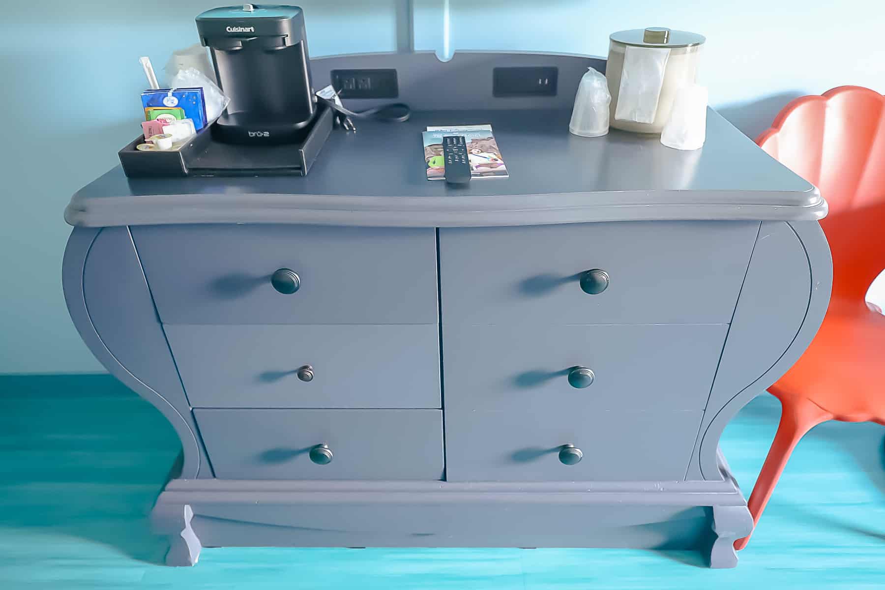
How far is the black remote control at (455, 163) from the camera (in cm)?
91.1
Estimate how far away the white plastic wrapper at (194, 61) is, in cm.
111.4
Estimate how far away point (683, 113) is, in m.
0.96
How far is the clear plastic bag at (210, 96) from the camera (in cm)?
103.0
